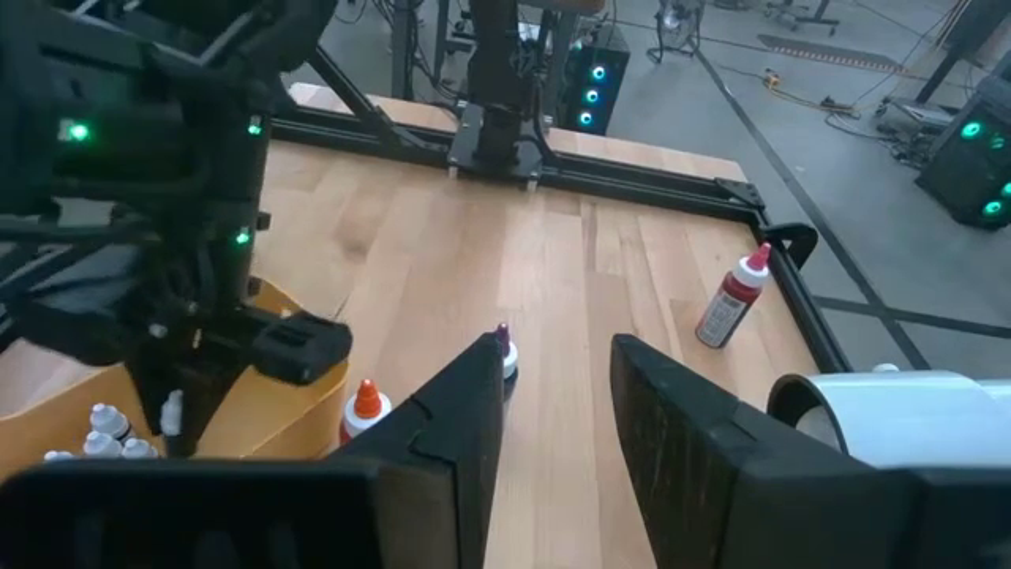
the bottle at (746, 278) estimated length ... 12 cm
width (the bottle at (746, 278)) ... 3 cm
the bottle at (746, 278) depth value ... 47 cm
